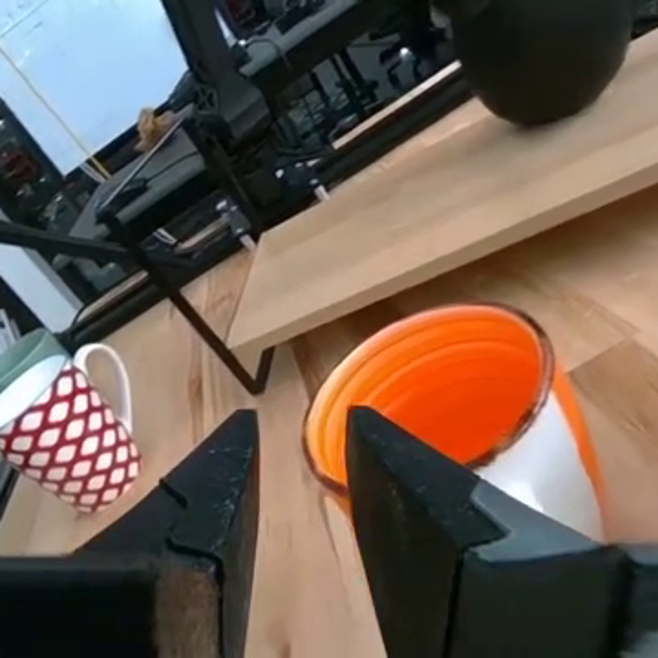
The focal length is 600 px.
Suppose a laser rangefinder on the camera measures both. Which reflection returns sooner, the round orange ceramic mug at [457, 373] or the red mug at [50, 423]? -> the round orange ceramic mug
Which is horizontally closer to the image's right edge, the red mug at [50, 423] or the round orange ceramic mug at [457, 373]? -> the round orange ceramic mug
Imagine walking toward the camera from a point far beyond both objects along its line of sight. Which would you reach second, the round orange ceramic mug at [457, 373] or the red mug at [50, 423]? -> the round orange ceramic mug
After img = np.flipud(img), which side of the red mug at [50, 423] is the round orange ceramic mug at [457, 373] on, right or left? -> right
